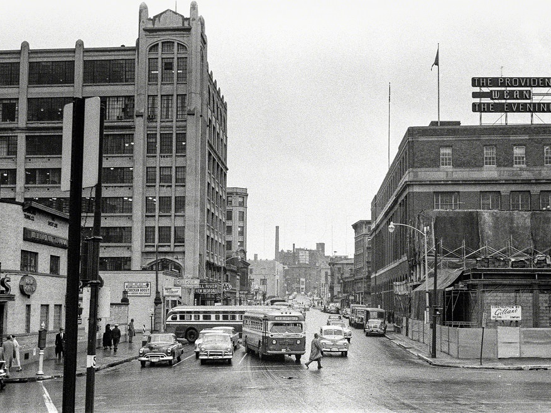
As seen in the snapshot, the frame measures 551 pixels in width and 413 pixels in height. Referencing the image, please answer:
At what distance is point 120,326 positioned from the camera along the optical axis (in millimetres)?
52790

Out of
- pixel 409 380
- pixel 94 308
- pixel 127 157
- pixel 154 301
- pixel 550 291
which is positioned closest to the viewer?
pixel 94 308

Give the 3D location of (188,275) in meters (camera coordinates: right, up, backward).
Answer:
(-9.91, -7.94, -73.92)

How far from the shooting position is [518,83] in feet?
215

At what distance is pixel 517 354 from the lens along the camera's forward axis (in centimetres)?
3608

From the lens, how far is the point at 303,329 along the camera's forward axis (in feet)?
117

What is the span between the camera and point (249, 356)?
39.1 meters

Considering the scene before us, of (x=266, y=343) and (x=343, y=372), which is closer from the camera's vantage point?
(x=343, y=372)

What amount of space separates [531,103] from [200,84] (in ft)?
124

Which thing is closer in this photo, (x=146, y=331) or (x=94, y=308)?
(x=94, y=308)

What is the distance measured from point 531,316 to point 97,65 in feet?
189

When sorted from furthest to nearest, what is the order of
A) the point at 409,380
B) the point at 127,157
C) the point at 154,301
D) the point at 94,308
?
the point at 127,157, the point at 154,301, the point at 409,380, the point at 94,308

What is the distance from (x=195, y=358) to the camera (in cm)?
3783

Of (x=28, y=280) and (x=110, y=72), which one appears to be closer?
(x=28, y=280)

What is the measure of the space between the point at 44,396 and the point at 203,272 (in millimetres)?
57092

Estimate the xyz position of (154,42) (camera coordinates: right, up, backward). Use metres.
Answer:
(-14.34, 19.46, -76.96)

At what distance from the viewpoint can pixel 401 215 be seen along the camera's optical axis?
78.4 m

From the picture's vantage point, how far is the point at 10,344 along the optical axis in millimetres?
27850

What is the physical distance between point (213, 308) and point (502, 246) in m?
27.8

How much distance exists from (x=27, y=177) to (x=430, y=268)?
158ft

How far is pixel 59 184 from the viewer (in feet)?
245

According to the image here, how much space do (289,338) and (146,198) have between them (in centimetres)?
4520

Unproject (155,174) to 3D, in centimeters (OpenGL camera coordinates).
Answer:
(-1416, 374, -7639)
